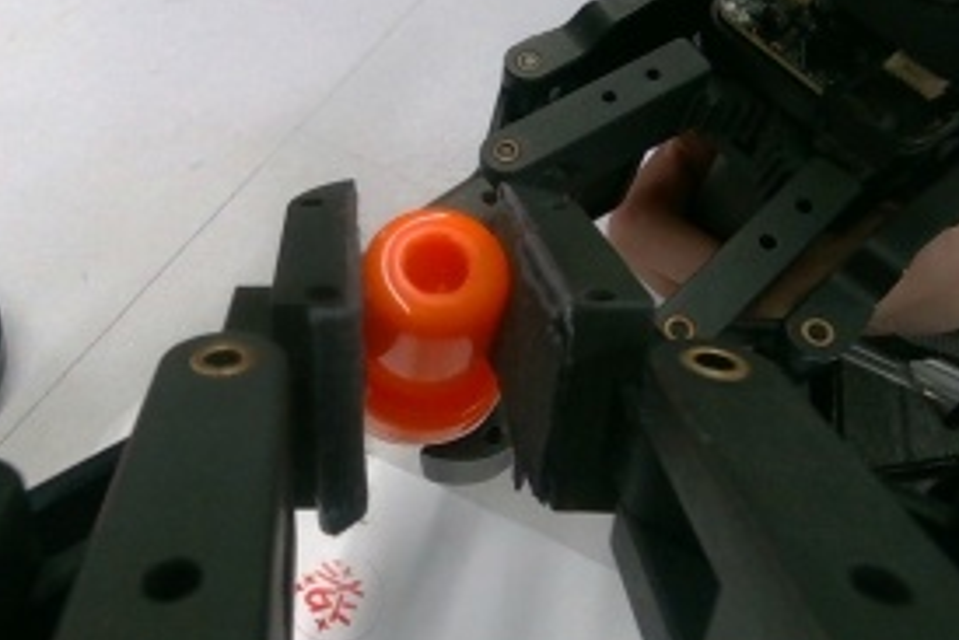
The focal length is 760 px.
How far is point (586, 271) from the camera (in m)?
0.09
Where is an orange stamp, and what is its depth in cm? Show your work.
Position in the image: (432, 326)
Endpoints: (439, 211), (439, 442)
Size in pixels = 442 - 211 = 231 px
True size ~ 3.2 cm
Depth = focal length * true size / size in pixels = 760 * 3.2 / 231 = 10.5 cm
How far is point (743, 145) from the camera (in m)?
0.15
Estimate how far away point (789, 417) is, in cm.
6.9
